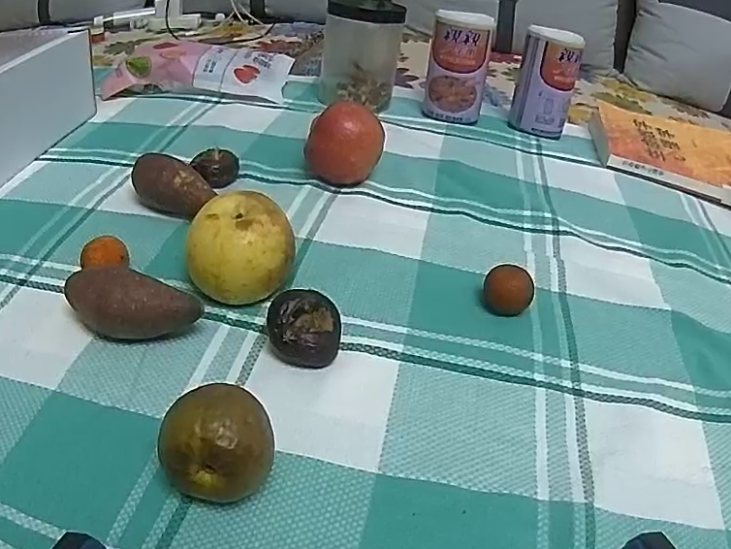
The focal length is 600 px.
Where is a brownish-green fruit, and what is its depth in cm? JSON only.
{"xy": [213, 439], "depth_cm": 22.2}
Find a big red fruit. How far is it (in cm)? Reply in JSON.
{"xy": [342, 150], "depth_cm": 43.2}
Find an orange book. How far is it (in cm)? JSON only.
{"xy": [709, 163], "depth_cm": 56.4}
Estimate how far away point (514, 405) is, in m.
0.302
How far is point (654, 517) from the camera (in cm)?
25.4
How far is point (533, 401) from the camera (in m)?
0.306
